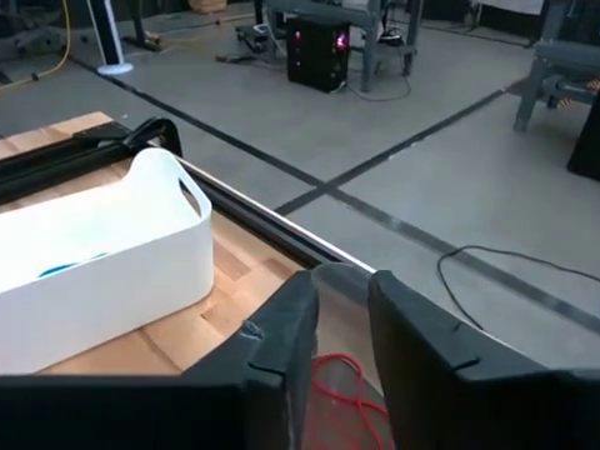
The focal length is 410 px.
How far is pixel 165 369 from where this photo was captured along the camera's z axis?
11.41 inches

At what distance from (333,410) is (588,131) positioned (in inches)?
95.75

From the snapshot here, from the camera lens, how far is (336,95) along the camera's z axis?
3.148 metres

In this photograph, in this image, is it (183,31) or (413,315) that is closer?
(413,315)

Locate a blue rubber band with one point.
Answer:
[55,270]

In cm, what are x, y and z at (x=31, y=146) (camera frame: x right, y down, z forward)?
(-37.5, -10.9, 57.3)

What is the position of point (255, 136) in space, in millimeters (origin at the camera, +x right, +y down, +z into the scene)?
(-279, -557, 2575)

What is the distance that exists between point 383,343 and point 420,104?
10.414ft

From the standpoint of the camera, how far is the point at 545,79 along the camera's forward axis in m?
2.456

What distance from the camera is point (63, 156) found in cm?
52.4

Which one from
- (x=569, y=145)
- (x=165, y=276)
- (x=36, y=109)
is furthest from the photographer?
(x=36, y=109)

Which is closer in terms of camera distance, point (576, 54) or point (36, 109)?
point (576, 54)

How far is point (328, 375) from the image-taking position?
0.917 feet

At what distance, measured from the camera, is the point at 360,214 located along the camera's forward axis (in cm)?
190.9

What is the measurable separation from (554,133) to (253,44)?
2.728 metres

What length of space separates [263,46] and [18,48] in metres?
2.264

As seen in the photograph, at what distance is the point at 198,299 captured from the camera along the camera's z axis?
1.109ft

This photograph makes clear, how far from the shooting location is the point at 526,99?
252.7 centimetres
